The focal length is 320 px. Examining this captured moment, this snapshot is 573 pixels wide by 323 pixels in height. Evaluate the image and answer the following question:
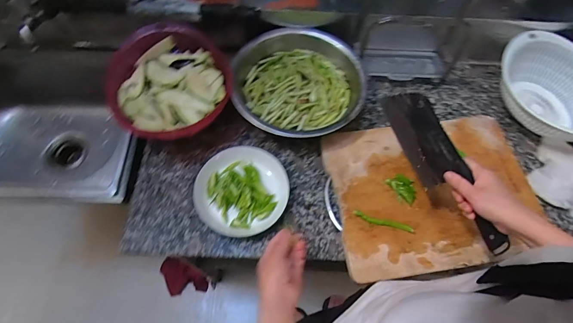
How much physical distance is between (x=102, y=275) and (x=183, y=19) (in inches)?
40.63

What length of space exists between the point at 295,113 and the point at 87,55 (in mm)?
560

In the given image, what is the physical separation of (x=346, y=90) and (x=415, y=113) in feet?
0.675

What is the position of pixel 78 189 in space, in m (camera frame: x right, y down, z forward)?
(-0.395, 0.053, 0.601)

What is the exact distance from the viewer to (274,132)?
1.908 ft

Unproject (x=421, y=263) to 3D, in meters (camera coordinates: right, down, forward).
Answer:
(0.234, 0.176, 0.547)

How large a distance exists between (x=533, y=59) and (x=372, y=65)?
0.361 meters

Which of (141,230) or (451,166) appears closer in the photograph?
(451,166)

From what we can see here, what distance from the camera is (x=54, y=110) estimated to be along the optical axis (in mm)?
861

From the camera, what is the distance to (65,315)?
1.157 m

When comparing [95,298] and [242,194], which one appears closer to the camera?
[242,194]

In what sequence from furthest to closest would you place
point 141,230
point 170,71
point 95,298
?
1. point 95,298
2. point 170,71
3. point 141,230

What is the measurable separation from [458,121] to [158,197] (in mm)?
638

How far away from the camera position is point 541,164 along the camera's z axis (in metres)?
0.648

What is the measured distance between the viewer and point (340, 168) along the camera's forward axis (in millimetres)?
618

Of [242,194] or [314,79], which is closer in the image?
[242,194]

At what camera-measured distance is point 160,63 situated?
0.658 m

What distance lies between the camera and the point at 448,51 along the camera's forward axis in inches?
29.80

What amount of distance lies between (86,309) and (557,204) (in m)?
1.466

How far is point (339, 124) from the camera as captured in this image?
0.586 metres

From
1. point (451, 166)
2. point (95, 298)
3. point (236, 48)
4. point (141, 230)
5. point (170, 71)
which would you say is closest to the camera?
point (451, 166)

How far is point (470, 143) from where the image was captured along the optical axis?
2.161ft

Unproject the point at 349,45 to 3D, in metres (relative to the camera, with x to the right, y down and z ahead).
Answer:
(0.146, -0.268, 0.728)
